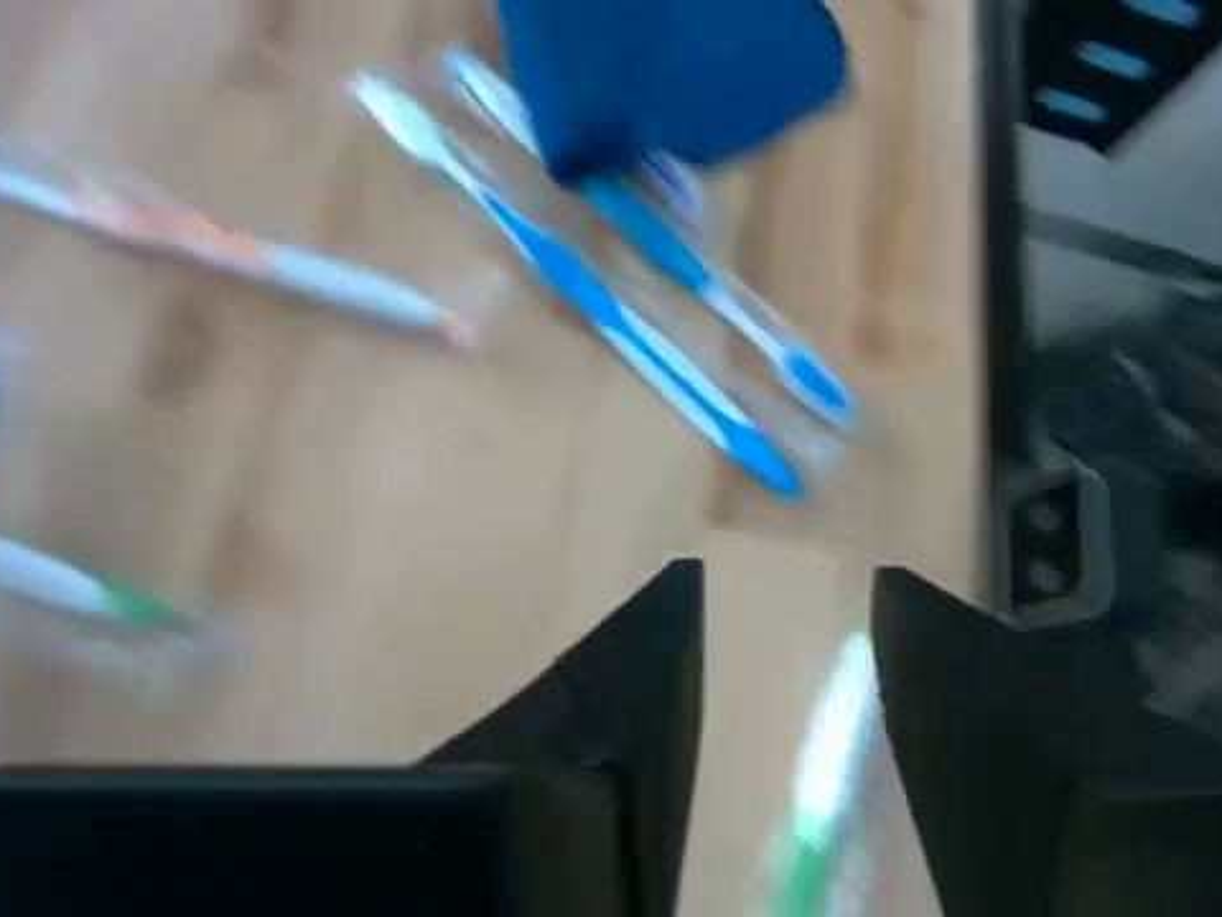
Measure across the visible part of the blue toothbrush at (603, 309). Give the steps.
Physical span: about 20.5 cm
Opposite edges: (356, 76), (801, 495)
Apparent span = sqrt((801 - 356)^2 + (495 - 76)^2) = 611 px
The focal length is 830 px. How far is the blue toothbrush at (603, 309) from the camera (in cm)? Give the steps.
Distance = focal length * physical span / apparent span = 830 * 20.5 / 611 = 27.8 cm
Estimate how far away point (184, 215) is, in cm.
24.4
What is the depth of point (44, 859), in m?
0.035
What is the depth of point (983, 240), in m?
0.329
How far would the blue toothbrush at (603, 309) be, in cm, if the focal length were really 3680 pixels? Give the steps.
Distance = focal length * physical span / apparent span = 3680 * 20.5 / 611 = 123.5 cm
